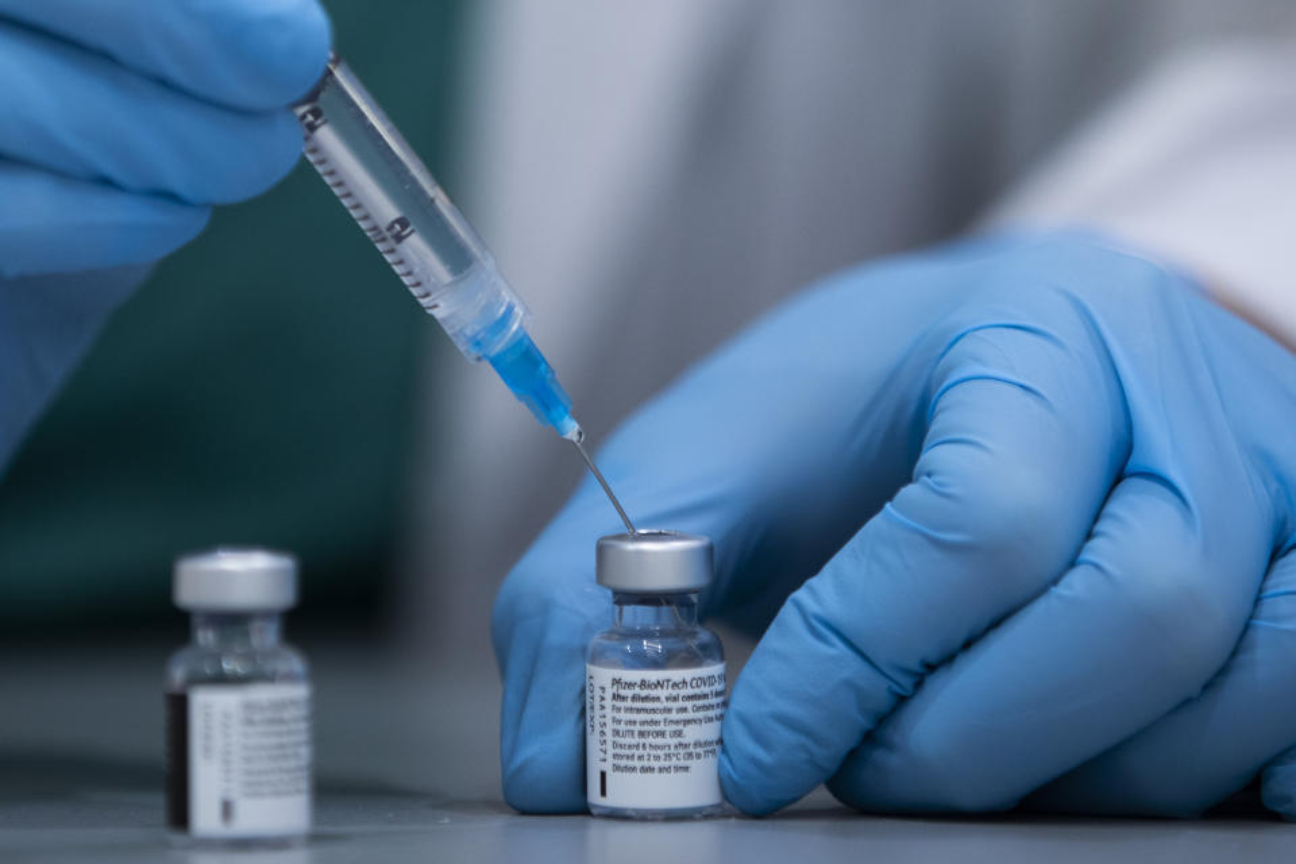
For this image, determine the depth of the white label on dark vial at (249, 760). I need it in centimetres. Looks like 22.1 centimeters.
distance from camera to the clear glass vial at (655, 682)? I need it in centimetres. Depth: 24.2 centimeters.
Determine whether the syringe needle is positioned at a distance of less than 10 centimeters from the camera. no
Report the depth value at the syringe at (432, 247). I need it in centimetres. Estimated at 27.2 centimeters.
Distance of the silver crimp cap at (235, 581) from the lens? I need it in centimetres. The silver crimp cap at (235, 581) sits about 22.3 centimeters away.
Is the spot at (1239, 276) farther from the camera than the spot at (982, 587)? yes
